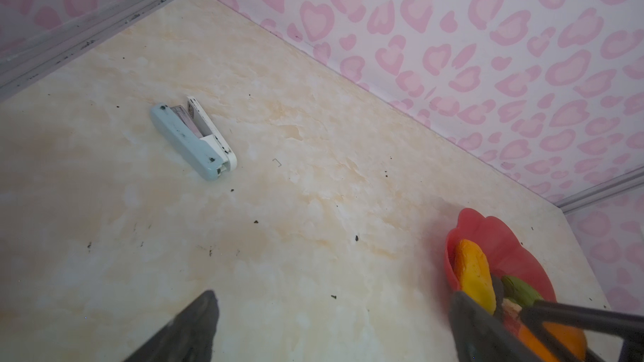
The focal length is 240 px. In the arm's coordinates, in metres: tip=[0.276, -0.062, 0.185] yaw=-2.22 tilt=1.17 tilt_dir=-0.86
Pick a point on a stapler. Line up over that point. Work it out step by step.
Stapler: pixel (187, 128)
Spot straight below the gripper: (239, 340)
Gap right in the image: about -0.105 m
Gap up in the image: about 0.183 m
Image right, in the arm's axes = (cos(yaw), sin(yaw)) = (cos(-2.22), sin(-2.22)) = (-0.605, -0.797)
Image up, in the arm's axes = (-sin(yaw), cos(yaw)) = (0.797, -0.605)
Move = gap right * image right + gap up * image up = -0.105 * (-0.605, -0.797) + 0.183 * (0.797, -0.605) = (0.209, -0.027) m
New position = tip + move = (0.276, -0.062) + (0.209, -0.027) = (0.485, -0.089) m
Length of the move = sqrt(0.209^2 + (-0.027)^2) = 0.211 m
Lined up already (within 0.02 m)? 0.211 >= 0.02, so no
